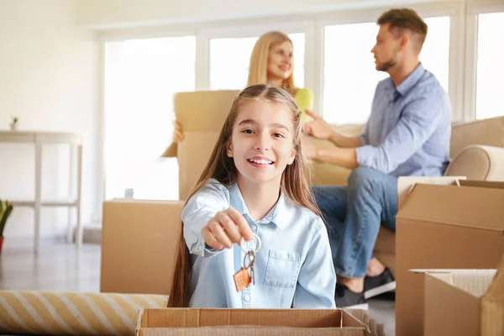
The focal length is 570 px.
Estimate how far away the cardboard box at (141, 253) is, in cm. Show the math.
Endpoints: (141, 200), (141, 293)
Actual size ~ 30.7 cm
Size in the image = 293 - 200 = 93 px
Depth = focal length * actual size / size in the image = 570 * 30.7 / 93 = 188.2 cm
